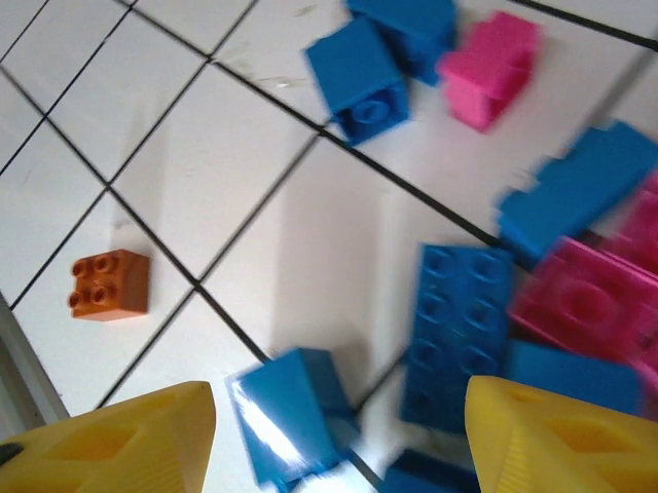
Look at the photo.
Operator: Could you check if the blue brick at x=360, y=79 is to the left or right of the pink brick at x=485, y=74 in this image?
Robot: Left.
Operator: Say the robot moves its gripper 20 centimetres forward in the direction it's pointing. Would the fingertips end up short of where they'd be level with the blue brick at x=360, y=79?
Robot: No.
